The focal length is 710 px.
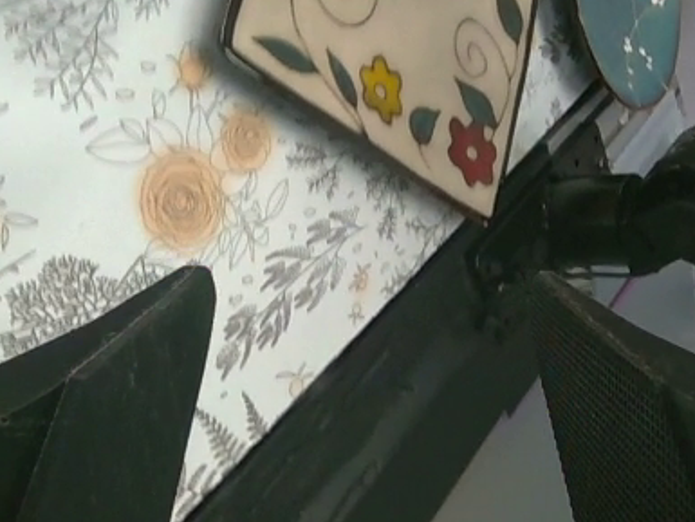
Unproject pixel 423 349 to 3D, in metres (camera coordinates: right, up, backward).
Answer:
(0.043, -0.049, -0.403)

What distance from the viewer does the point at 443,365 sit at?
416 mm

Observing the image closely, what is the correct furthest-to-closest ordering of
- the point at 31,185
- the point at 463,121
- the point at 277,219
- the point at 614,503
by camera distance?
1. the point at 463,121
2. the point at 277,219
3. the point at 31,185
4. the point at 614,503

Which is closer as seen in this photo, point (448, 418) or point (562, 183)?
point (448, 418)

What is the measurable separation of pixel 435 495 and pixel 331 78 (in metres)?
0.241

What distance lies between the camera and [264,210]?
317 mm

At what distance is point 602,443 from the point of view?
0.102 meters

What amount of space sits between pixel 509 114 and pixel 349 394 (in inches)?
7.76

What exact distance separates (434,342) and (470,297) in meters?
0.043

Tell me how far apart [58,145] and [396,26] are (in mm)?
191

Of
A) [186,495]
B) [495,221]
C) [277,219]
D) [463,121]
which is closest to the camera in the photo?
[186,495]

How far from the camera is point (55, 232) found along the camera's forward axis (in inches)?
9.90

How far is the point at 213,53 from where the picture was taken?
0.295m

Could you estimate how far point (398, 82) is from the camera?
36.7 cm

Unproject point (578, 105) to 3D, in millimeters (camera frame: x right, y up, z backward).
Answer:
(180, 121, -536)

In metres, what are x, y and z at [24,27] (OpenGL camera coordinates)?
(-0.111, 0.080, -0.240)

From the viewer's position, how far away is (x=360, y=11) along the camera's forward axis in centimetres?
34.5

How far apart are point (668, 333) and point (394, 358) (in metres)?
0.400

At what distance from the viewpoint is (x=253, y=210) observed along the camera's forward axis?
1.027 ft

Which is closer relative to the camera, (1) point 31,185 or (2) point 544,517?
(1) point 31,185

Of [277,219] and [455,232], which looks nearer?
[277,219]

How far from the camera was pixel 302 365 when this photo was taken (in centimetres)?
33.6

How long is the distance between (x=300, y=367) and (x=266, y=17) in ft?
0.520
